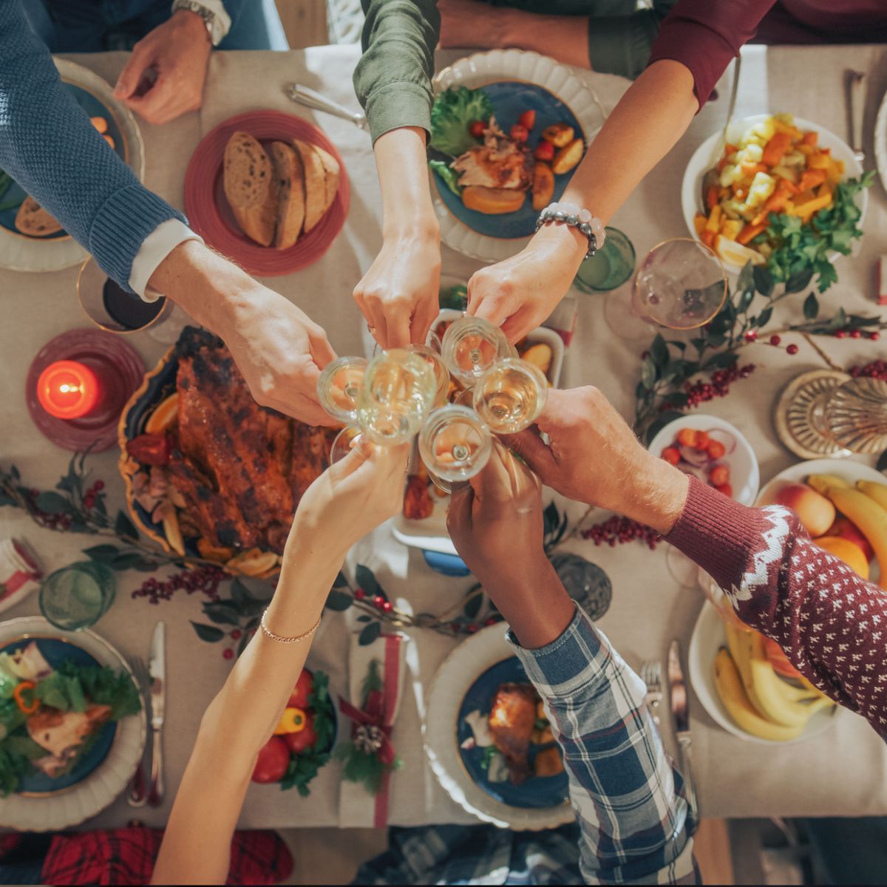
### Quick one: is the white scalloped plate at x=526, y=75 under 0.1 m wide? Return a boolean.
false

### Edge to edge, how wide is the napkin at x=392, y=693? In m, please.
0.06 m

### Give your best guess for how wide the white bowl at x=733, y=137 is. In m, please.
0.21 m

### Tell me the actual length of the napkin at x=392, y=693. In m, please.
0.24 m

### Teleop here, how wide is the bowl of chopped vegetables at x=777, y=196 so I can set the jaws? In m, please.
0.22 m

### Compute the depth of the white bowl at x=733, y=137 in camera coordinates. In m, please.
1.23 m

